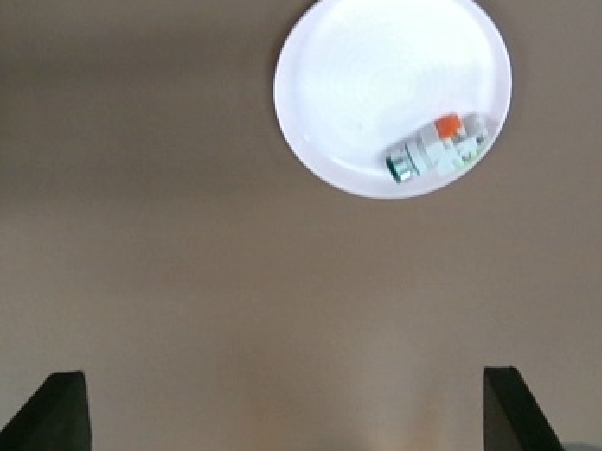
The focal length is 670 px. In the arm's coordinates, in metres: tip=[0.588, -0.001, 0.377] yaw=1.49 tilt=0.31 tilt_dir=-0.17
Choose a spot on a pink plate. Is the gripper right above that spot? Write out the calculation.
Pink plate: at (362, 66)
Where the gripper would land: (324, 9)
Error right in the picture ≈ 0.029 m
Error up in the picture ≈ -0.046 m
Picture right, in the arm's axes = (cos(yaw), sin(yaw)) = (cos(1.49), sin(1.49)) = (0.081, 0.997)
Picture up, in the arm's axes = (-sin(yaw), cos(yaw)) = (-0.997, 0.081)
Move = error right × picture right + error up × picture up = 0.029 × (0.081, 0.997) + (-0.046) × (-0.997, 0.081) = (0.048, 0.025) m
New position = tip + move = (0.588, -0.001) + (0.048, 0.025) = (0.636, 0.024) m
Length of the move = √(0.048² + 0.025²) = 0.054 m
Lined up (within 0.02 m)? 0.054 ≥ 0.02, so no
